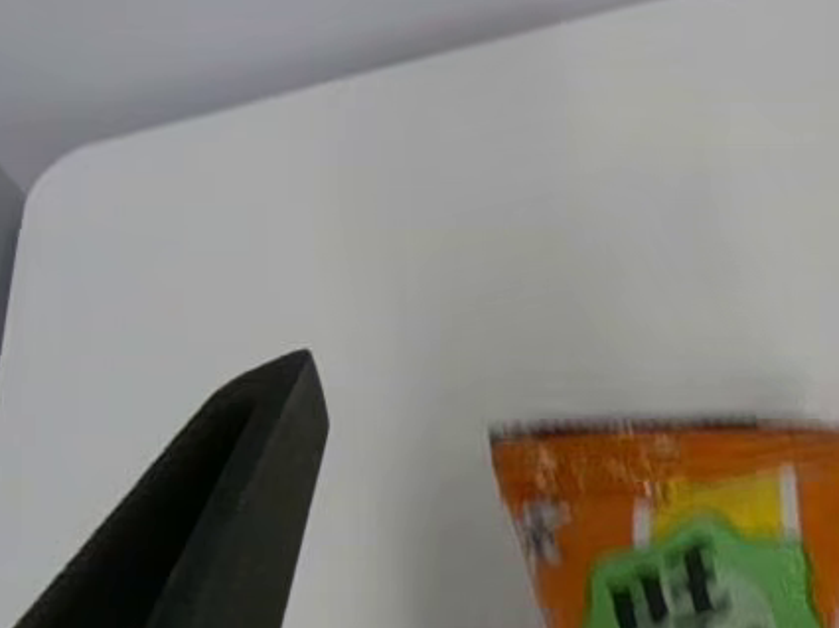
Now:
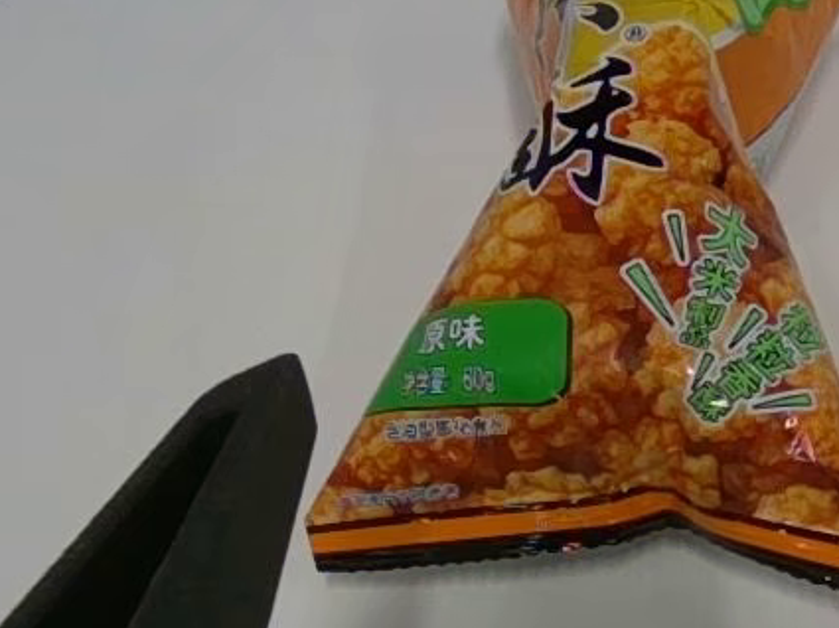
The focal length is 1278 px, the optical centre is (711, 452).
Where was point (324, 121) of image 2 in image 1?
[372, 602]
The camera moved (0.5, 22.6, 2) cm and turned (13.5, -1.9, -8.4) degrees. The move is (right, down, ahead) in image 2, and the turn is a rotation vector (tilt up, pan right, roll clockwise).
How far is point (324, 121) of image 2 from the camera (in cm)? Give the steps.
Match in image 1: (372, 602)
Lens distortion: small
Without the rotation = (372, 602) rotated by (-13.5, 1.9, 8.4) degrees = (359, 866)
Disparity in y = 866 - 121 = 745 px
Pixels from centre = 866 - 452 = 414 px
Depth = (focal length * move down - pixels from centre * move ahead) / disparity = (1278 * 22.6 - 414 * 2) / 745 = (28882.8 - 828) / 745 = 28054.8 / 745 = 37.7 cm
